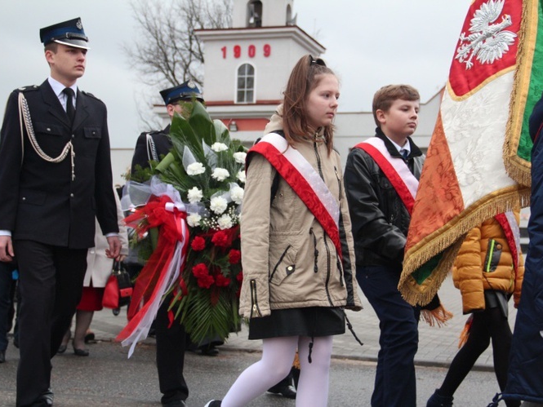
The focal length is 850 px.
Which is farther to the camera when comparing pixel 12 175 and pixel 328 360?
pixel 12 175

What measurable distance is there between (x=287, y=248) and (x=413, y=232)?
0.63m

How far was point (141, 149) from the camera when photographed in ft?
22.5

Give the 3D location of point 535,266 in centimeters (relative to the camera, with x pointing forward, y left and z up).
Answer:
(314, -98, -23)

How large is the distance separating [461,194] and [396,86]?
172 centimetres

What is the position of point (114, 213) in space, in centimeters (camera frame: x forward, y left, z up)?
(582, 107, -7)

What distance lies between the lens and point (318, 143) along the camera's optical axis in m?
4.54

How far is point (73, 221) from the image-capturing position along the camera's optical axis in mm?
5392

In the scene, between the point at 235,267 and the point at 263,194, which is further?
the point at 235,267

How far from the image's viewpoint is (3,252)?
5137mm

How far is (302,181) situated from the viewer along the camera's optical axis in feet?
14.1

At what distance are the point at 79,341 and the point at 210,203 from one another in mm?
3039

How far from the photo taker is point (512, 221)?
17.4 ft

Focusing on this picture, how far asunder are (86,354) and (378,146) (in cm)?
403

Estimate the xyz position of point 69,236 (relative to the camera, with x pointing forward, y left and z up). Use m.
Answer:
(5.36, 1.27, -0.21)

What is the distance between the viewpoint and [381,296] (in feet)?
16.4

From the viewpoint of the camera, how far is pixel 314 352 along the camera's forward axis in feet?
14.0

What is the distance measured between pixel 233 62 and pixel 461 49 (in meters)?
37.1

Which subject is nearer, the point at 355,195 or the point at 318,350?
the point at 318,350

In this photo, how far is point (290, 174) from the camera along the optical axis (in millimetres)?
4289

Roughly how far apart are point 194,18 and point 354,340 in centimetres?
4235
